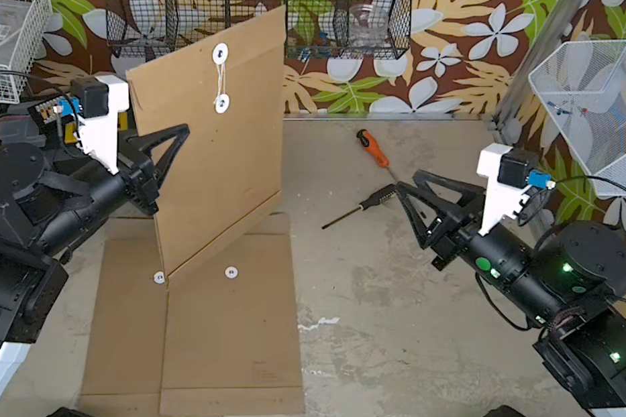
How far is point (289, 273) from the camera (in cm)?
96.9
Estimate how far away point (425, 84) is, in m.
1.188
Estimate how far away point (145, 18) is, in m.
1.010
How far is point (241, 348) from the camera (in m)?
0.870
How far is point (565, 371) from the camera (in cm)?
46.0
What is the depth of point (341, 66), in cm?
116.7
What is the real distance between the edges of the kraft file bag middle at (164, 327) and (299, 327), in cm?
24.8
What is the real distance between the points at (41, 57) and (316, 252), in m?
0.757
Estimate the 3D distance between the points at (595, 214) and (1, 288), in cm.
102.5
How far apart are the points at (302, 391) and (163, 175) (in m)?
0.506
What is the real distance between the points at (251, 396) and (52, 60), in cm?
83.1
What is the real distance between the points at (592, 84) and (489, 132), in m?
0.281
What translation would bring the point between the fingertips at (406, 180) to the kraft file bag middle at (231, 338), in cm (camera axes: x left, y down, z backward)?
21.7, 29.5, -29.5
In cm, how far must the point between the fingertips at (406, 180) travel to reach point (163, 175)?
28.9
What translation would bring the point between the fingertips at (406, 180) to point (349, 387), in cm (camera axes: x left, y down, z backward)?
1.6, 36.1, -24.4
